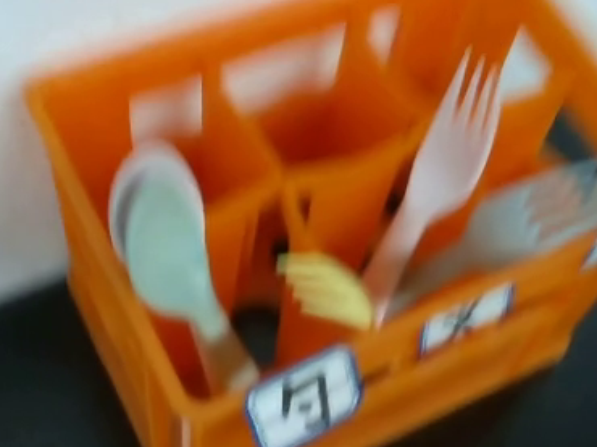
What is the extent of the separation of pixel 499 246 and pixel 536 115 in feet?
0.281

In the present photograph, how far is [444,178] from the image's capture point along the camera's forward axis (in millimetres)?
385

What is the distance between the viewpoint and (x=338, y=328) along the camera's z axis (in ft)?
1.175

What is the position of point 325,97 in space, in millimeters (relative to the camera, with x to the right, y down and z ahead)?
(12, -57, 451)

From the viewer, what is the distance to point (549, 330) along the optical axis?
43.2 centimetres

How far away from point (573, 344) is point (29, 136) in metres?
0.282

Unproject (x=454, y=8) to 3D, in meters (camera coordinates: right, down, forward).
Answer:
(0.069, -0.095, 0.446)

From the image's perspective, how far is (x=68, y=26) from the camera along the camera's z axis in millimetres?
352

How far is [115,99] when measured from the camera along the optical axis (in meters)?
0.386

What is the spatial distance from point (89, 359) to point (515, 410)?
206mm

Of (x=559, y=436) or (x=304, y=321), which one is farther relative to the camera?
(x=559, y=436)

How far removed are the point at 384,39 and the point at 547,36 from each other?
2.77 inches

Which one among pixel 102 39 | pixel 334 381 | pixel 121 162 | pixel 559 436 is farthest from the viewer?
pixel 559 436

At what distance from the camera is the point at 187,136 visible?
421 millimetres

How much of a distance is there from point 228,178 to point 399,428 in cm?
14.0

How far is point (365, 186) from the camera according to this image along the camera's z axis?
1.287ft

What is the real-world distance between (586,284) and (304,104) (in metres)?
0.148

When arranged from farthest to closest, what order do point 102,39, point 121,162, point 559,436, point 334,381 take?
point 559,436 > point 121,162 > point 102,39 > point 334,381

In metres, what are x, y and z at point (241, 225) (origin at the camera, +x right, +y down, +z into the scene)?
(-0.022, 0.001, 0.367)

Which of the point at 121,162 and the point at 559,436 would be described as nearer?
the point at 121,162

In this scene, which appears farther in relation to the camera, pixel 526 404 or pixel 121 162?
pixel 526 404

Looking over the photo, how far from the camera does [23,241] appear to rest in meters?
0.430

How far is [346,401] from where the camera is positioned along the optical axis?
12.84 inches
